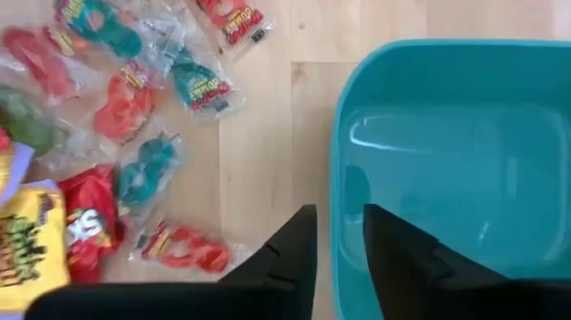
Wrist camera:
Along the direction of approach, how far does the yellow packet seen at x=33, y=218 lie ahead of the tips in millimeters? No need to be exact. I'd say 57 millimeters.
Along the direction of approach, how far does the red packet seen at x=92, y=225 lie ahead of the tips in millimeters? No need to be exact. I'd say 59 millimeters.
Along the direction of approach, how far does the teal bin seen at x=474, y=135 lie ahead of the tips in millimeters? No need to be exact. I'd say 120 millimeters.
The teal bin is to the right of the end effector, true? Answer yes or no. yes
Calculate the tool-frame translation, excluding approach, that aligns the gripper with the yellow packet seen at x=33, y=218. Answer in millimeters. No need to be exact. Go 167 millimeters to the left and 35 millimeters down.
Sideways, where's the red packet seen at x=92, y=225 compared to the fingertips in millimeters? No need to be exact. 135 millimeters to the left, roughly.
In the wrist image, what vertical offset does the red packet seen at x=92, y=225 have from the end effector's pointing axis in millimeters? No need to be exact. A correction of 40 millimeters down.
